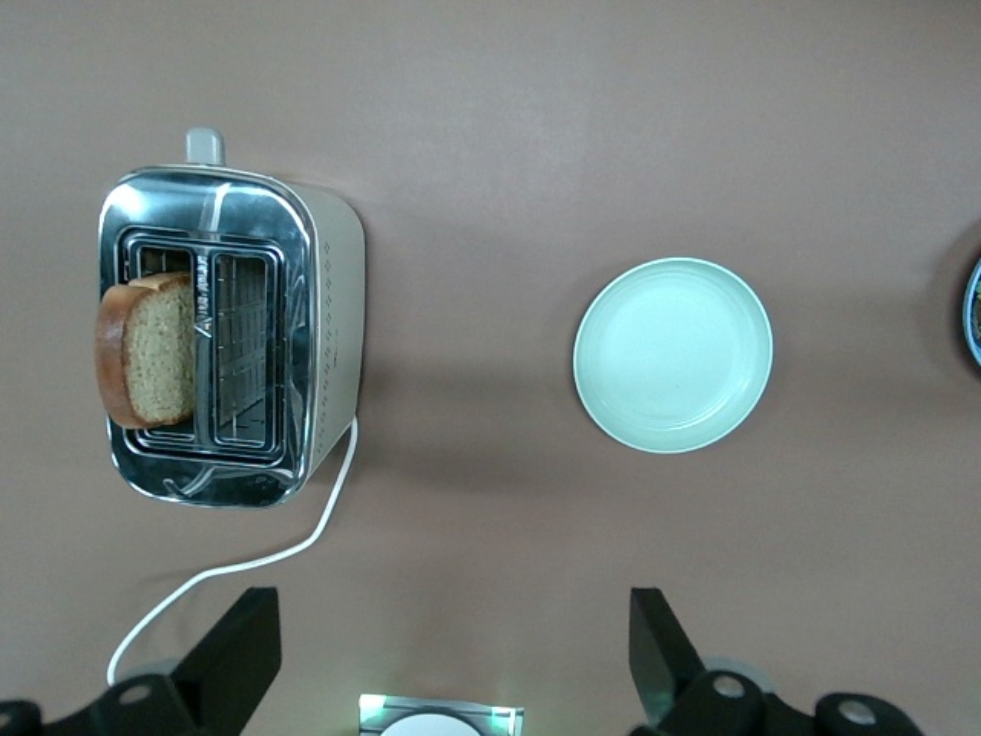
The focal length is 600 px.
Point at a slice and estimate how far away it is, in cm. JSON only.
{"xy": [144, 325], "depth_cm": 39.3}
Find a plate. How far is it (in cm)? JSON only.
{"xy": [672, 353], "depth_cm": 60.7}
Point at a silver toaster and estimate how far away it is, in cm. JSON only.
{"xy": [270, 249], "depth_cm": 40.8}
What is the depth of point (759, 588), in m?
0.674
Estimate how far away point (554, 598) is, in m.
0.676
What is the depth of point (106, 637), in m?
0.687
